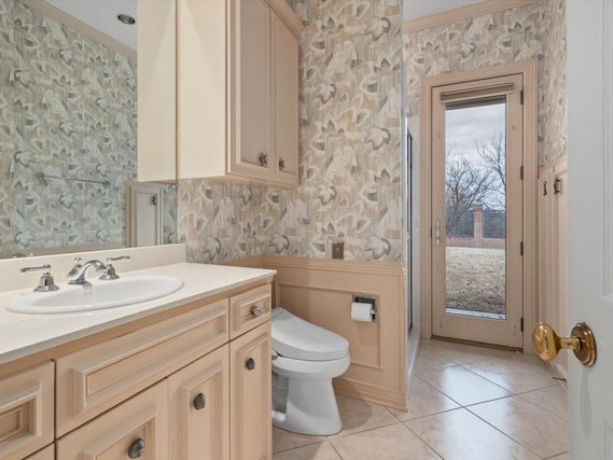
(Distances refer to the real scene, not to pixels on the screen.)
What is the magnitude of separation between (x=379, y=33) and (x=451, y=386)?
7.57ft

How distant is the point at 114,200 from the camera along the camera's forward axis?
139 cm

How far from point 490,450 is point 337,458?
743mm

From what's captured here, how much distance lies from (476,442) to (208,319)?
1.50 metres

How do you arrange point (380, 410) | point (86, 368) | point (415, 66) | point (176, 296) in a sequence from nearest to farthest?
point (86, 368) → point (176, 296) → point (380, 410) → point (415, 66)

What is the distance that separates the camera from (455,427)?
5.50 feet

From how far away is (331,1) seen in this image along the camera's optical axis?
2029 millimetres

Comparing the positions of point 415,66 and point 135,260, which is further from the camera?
point 415,66

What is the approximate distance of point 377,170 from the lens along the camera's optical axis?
1.91 metres

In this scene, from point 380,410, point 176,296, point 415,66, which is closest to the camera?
point 176,296

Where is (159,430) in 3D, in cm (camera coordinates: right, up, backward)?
(-38, -52, -83)

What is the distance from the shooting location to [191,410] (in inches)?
36.9

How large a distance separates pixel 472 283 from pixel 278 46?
2.45 m

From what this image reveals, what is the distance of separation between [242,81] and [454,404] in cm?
216

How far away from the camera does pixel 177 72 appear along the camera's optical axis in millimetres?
1556

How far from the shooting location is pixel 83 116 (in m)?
1.27

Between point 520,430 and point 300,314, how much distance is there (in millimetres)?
1382

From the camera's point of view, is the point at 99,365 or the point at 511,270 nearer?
the point at 99,365

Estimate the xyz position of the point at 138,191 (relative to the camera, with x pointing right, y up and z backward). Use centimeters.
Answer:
(-76, 18, -148)

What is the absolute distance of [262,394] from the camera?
50.1 inches

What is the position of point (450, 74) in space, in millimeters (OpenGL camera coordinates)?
(1275, 1368, -2739)

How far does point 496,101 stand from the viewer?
2.70m
